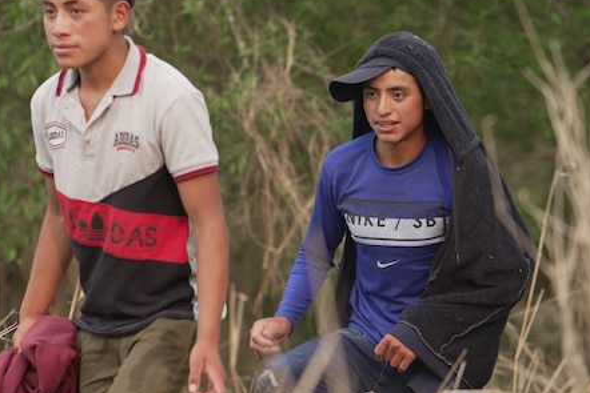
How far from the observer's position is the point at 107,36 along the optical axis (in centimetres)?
795

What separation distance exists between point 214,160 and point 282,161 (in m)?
6.05

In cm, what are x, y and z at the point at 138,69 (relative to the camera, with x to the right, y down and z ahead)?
(-45, -36, 799)

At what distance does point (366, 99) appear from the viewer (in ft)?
27.2

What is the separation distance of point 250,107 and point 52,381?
5.76 metres

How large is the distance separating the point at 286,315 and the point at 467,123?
79cm

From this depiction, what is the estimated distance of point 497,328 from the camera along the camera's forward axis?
26.5ft

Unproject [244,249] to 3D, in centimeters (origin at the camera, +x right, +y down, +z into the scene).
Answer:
(-32, 34, 1768)

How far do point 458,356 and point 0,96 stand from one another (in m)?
9.63

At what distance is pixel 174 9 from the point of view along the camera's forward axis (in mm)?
15282

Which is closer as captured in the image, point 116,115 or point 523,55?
point 116,115

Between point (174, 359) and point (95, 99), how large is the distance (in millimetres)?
796

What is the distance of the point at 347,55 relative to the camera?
15.8m

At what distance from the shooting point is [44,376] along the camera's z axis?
26.2ft

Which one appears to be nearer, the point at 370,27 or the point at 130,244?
the point at 130,244

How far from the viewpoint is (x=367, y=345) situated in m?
8.27

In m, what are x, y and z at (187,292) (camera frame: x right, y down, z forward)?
(-0.31, 0.28, 8.08)

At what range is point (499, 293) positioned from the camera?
312 inches

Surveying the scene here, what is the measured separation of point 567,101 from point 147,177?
8.13 feet

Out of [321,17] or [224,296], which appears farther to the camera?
[321,17]

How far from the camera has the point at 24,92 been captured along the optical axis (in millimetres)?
15378
